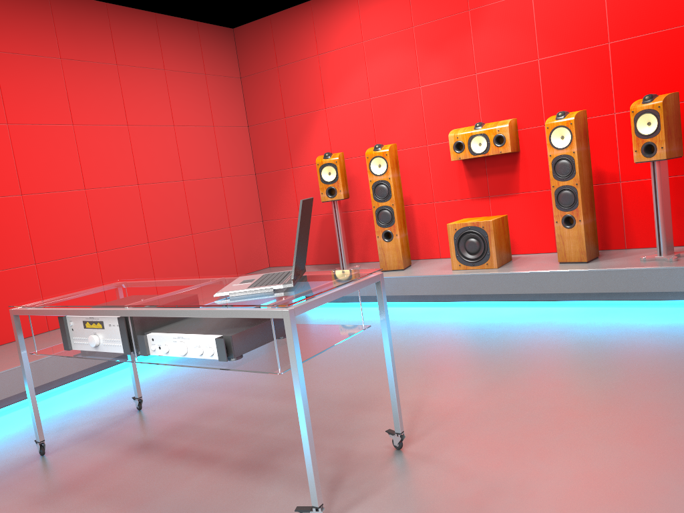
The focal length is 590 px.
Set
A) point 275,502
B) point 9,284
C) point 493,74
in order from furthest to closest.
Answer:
point 493,74, point 9,284, point 275,502

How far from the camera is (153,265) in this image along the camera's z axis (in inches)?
202

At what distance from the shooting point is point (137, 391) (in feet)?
9.95

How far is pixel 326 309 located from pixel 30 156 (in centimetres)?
252

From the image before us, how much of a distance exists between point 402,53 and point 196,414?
359cm

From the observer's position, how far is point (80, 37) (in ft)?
15.3

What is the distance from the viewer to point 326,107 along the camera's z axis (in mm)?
5635

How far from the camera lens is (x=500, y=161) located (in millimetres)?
4814

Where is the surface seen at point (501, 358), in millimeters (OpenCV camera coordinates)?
(838, 534, 3103)

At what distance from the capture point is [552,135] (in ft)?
13.4

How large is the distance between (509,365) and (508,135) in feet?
7.11

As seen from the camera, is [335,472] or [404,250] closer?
[335,472]

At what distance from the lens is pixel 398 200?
489 cm

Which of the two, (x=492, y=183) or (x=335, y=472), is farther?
(x=492, y=183)

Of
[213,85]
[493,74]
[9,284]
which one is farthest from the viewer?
[213,85]

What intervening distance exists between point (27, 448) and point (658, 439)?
2662 millimetres

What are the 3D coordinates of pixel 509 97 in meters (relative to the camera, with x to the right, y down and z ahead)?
(1.33, -1.26, 4.69)

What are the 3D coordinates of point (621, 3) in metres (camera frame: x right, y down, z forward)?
(1.96, -1.77, 4.16)

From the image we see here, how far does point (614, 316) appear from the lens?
141 inches

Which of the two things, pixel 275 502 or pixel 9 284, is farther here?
pixel 9 284

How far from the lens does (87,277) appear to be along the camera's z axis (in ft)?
15.1

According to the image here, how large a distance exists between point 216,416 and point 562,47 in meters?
3.60

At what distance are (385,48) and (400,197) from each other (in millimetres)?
1362
